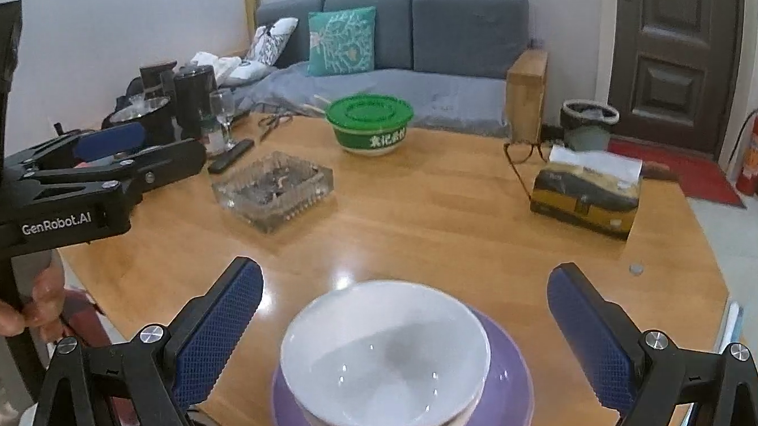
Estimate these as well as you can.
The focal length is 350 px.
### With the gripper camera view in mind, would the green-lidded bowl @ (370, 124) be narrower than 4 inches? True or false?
false

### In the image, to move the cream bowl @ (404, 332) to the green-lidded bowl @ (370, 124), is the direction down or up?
up

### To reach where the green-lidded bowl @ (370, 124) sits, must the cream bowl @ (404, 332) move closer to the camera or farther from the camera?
farther

